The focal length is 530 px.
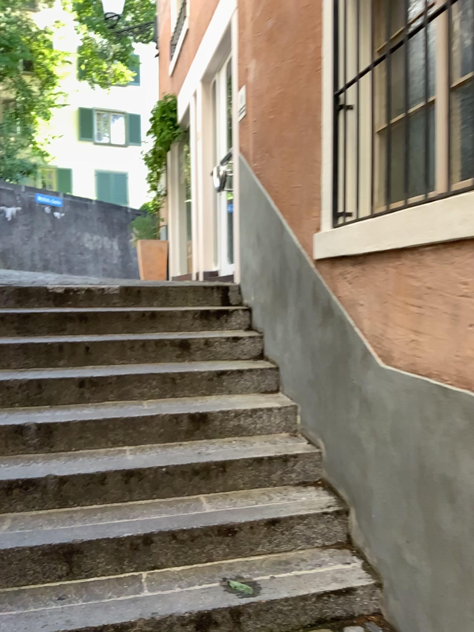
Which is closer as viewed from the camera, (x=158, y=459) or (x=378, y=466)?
(x=378, y=466)

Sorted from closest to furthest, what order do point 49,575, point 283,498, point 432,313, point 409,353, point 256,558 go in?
point 432,313 < point 409,353 < point 49,575 < point 256,558 < point 283,498

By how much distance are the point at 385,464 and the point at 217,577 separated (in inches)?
31.1

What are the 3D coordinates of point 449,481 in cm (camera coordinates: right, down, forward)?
(65, 52, 164)

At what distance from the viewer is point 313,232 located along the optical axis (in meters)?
2.60

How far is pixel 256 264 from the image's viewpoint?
3.64 metres

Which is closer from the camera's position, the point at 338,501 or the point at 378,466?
the point at 378,466

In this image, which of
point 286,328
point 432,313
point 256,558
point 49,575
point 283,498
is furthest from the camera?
point 286,328

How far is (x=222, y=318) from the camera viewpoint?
377 cm

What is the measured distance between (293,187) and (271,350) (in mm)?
1020

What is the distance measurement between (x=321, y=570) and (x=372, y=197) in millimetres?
1536

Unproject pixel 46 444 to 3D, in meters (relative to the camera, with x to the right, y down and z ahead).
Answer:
(-0.92, 0.63, 2.55)

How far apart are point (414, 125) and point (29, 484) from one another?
7.26 ft

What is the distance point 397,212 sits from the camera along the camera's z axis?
190cm

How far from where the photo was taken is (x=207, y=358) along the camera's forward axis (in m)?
3.28

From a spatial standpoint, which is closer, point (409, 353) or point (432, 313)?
point (432, 313)

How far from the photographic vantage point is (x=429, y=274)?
69.1 inches

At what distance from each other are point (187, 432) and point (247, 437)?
0.31 metres

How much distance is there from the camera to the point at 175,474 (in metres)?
2.51

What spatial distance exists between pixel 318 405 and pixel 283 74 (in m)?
1.89

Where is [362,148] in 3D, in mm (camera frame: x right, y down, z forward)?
(557, -740, 2367)

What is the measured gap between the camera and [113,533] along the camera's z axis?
2.10 meters

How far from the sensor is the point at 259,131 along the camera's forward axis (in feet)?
11.6
